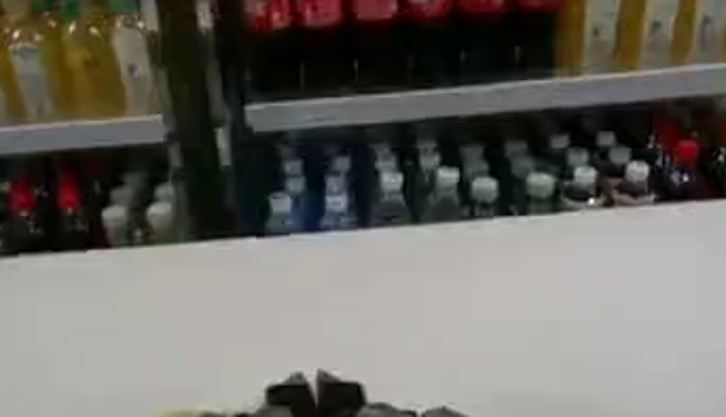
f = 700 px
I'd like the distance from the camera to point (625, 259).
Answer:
Depth: 453 mm.
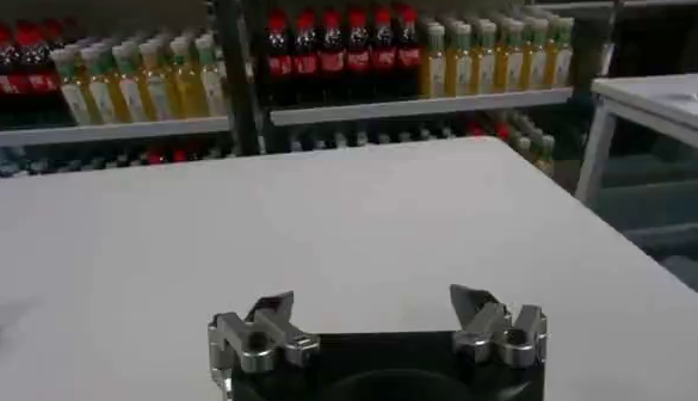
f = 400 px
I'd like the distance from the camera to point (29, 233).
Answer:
Depth: 486 mm.
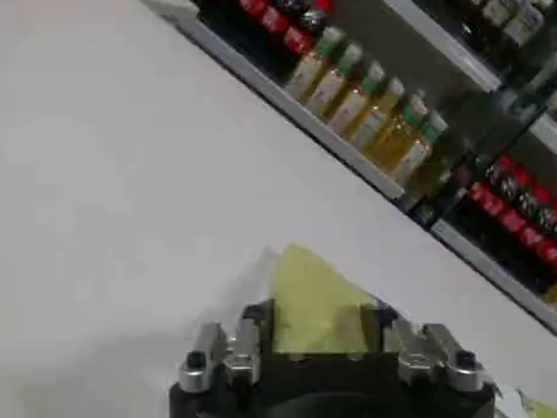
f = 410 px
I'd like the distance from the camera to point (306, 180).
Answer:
Depth: 445 mm.
